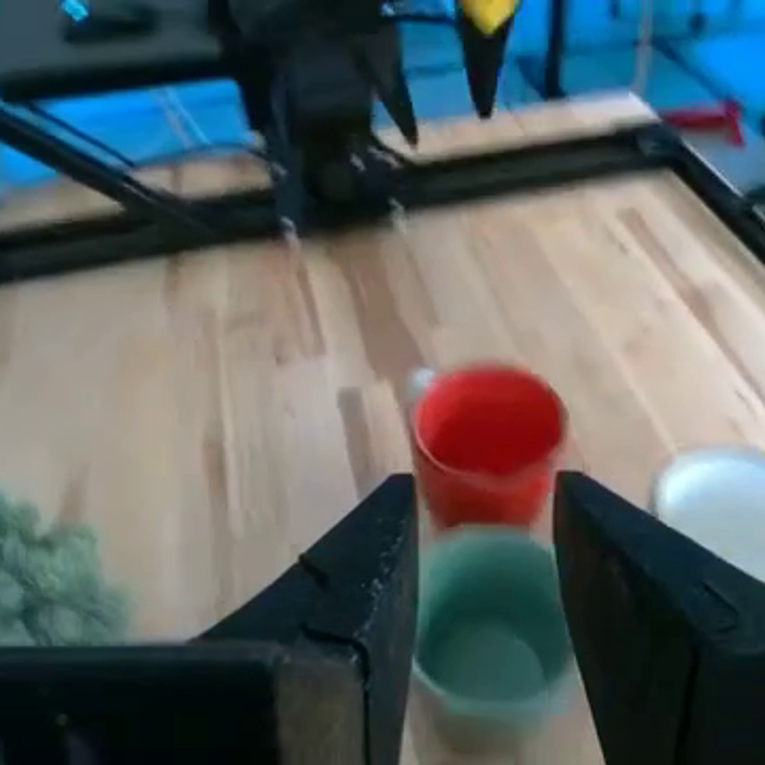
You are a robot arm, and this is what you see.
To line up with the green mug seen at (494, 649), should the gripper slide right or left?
right
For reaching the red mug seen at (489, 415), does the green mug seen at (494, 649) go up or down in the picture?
up
